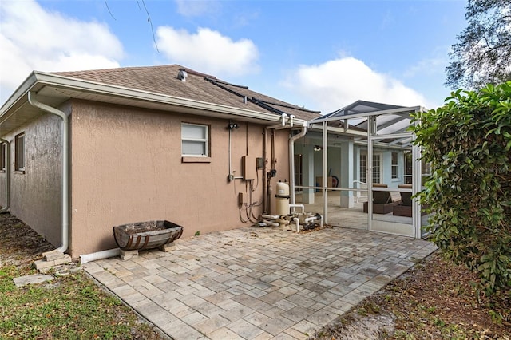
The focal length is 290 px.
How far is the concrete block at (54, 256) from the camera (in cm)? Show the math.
Endpoints: (43, 257), (63, 252)
Actual size ≈ 32.6 cm
Size in pixels = √((63 − 43)² + (257 − 252)²) = 21 px
Distance from the camera = focal length × actual size / size in pixels = 290 × 32.6 / 21 = 450.2 cm
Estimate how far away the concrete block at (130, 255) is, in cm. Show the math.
Endpoints: (119, 254), (138, 254)
Actual size ≈ 31.4 cm
Size in pixels = 138 − 119 = 19 px
Distance from the camera = focal length × actual size / size in pixels = 290 × 31.4 / 19 = 479.3 cm
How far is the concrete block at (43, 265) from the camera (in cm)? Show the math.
Endpoints: (33, 266), (54, 263)
Actual size ≈ 30.8 cm
Size in pixels = √((54 − 33)² + (266 − 263)²) = 21 px
Distance from the camera = focal length × actual size / size in pixels = 290 × 30.8 / 21 = 425.3 cm
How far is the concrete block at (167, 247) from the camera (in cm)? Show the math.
Endpoints: (159, 250), (176, 245)
Actual size ≈ 31.1 cm
Size in pixels = √((176 − 159)² + (250 − 245)²) = 18 px
Distance from the camera = focal length × actual size / size in pixels = 290 × 31.1 / 18 = 501.1 cm
